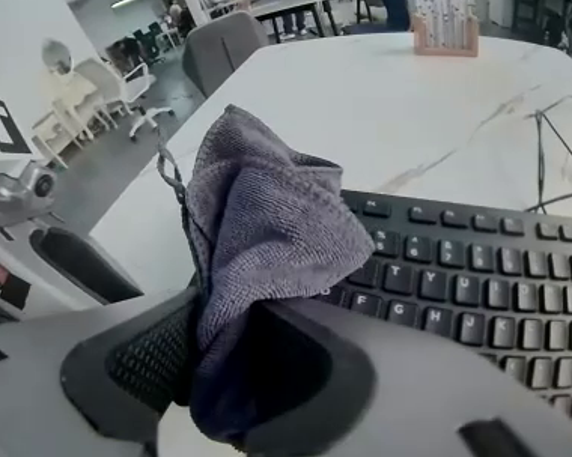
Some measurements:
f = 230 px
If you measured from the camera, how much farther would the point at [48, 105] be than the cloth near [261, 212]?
148.7cm
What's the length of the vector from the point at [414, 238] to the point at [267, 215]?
9.3cm
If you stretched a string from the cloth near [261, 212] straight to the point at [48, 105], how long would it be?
361.5cm
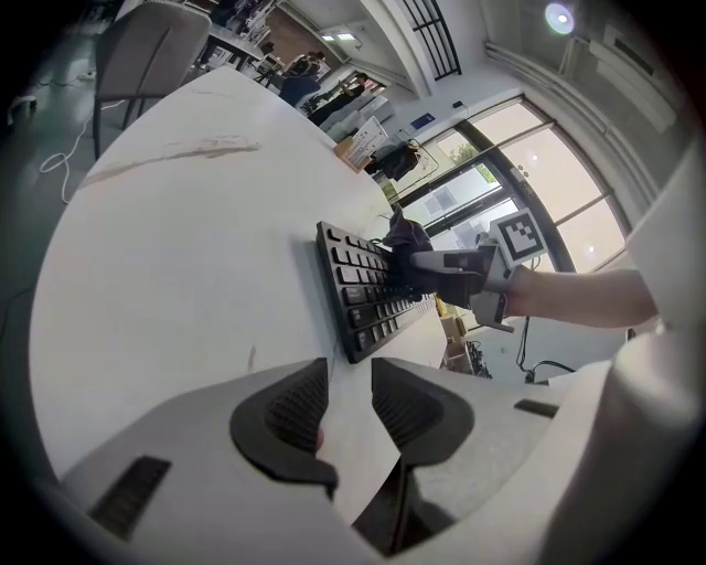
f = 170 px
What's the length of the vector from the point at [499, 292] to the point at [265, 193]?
29.2cm
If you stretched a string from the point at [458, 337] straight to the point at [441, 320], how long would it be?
30.1cm
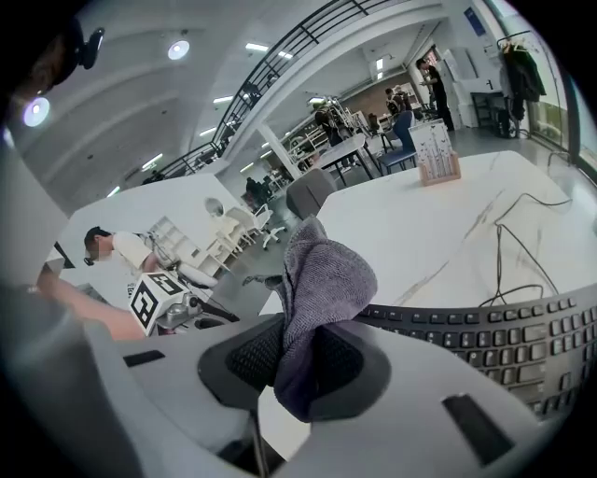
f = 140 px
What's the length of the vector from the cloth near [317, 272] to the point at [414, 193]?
35.4cm
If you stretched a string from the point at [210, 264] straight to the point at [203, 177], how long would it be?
231.7cm
